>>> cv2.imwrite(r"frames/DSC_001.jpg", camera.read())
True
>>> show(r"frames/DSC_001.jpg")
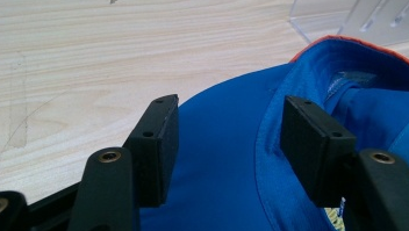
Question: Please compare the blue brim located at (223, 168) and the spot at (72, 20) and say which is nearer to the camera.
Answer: the blue brim located at (223, 168)

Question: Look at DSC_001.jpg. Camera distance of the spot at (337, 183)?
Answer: 8.0 cm

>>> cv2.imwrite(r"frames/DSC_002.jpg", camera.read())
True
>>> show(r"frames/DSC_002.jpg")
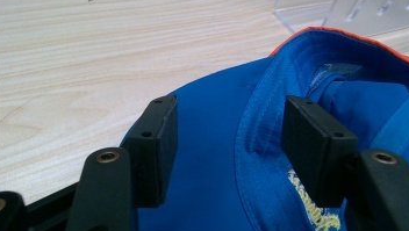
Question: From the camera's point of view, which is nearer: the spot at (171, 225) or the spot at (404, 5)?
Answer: the spot at (171, 225)

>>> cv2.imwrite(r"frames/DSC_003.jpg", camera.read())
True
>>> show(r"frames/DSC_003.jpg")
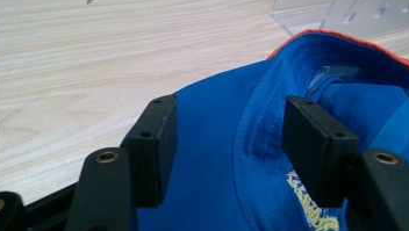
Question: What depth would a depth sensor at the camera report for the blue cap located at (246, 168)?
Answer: 14.3 cm

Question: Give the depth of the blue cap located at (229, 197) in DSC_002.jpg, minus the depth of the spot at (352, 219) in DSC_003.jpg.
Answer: 6.7 cm

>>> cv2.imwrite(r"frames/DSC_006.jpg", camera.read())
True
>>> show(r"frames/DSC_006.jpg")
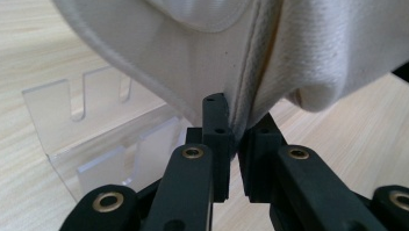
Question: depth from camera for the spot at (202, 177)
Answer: 6.5 cm

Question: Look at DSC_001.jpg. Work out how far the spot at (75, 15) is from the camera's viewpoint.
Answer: 23.8 cm

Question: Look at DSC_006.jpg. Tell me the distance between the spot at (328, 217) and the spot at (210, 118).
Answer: 5.1 cm

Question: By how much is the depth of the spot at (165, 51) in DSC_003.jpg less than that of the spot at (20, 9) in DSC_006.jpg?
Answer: 9.9 cm

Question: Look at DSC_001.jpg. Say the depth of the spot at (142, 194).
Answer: 8.1 cm

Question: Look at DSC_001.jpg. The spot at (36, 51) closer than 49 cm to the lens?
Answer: yes

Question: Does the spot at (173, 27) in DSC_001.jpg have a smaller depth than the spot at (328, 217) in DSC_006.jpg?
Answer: no

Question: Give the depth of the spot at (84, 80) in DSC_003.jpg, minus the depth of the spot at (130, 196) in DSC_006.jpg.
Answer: 12.9 cm

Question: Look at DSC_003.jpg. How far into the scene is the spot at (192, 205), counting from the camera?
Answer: 13.7 cm

